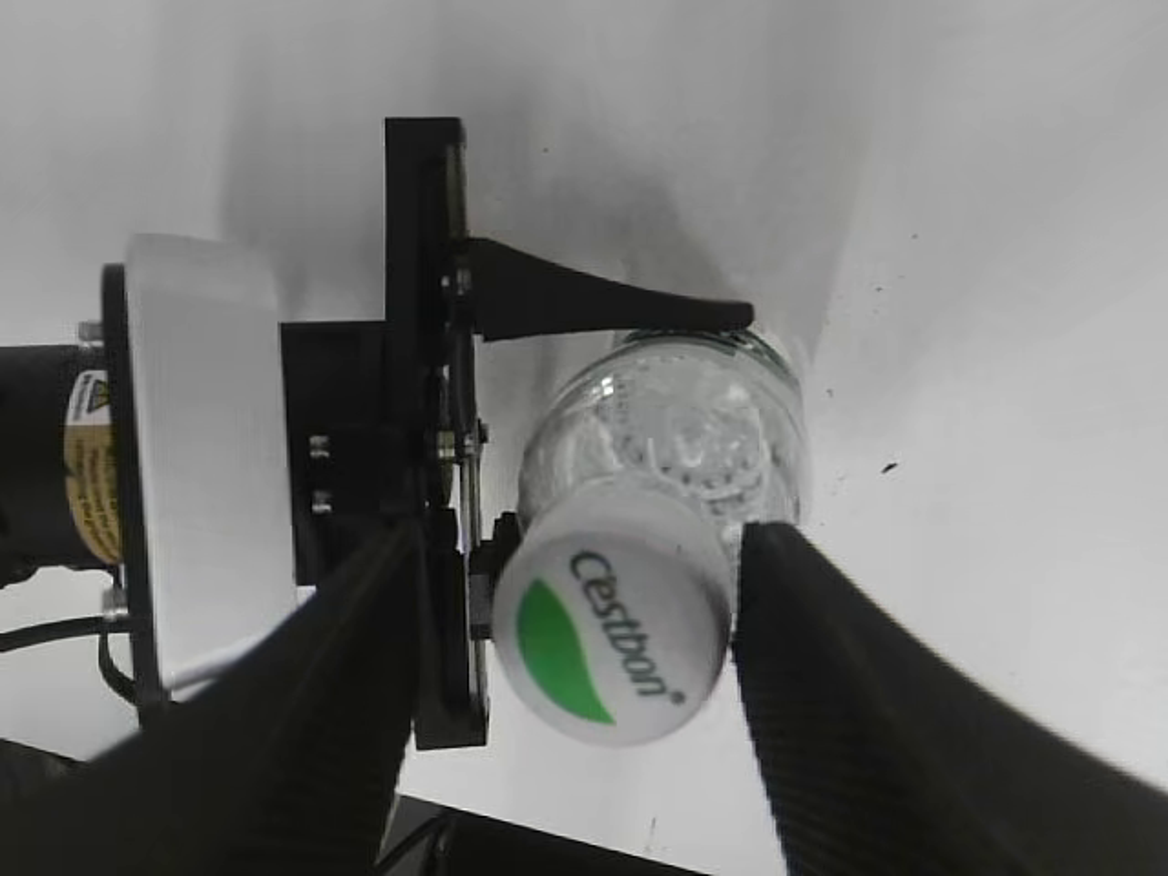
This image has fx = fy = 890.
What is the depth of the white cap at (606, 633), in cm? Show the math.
Real span ≈ 3.3 cm
Endpoints: (558, 729), (674, 499)
Span in pixels = √((674 − 558)² + (729 − 499)²) = 258 px
Depth = focal length × real span / span in pixels = 890 × 3.3 / 258 = 11.4 cm
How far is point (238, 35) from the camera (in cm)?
28.7
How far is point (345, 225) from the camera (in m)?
0.30
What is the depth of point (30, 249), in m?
0.33
